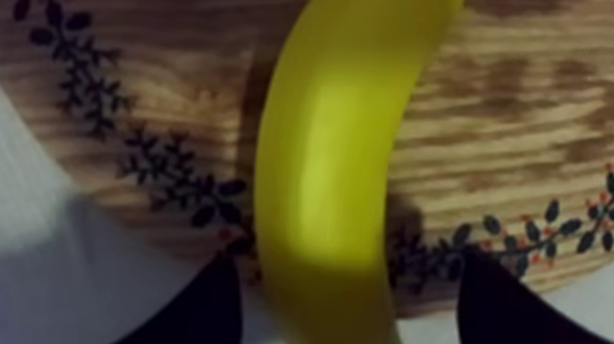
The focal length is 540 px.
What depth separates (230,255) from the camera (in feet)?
0.535

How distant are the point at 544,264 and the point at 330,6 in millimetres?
120

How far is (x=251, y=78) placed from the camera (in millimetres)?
157

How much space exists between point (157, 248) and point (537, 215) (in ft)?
0.427

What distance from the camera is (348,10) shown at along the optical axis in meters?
0.124

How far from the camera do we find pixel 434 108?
167mm

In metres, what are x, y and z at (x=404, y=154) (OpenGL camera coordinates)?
(0.031, 0.005, -0.168)

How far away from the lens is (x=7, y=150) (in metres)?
0.159

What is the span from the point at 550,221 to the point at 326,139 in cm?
9.9

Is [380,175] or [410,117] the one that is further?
[410,117]

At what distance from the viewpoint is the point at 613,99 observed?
0.170 meters

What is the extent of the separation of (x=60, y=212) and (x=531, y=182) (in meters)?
0.160

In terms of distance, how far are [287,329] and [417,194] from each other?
61 mm

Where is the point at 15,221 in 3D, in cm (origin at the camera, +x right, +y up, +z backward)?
(-10.1, -1.7, -16.5)

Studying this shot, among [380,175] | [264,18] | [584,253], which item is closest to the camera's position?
[380,175]

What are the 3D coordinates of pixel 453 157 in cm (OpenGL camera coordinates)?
(4.7, 0.5, -16.9)

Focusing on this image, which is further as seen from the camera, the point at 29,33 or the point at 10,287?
the point at 10,287

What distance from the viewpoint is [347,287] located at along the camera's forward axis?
0.132 m

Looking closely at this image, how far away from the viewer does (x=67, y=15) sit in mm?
141

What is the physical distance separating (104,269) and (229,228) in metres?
0.050

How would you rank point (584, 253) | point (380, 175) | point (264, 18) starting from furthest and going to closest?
point (584, 253) > point (264, 18) > point (380, 175)

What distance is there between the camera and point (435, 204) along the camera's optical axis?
0.170 meters
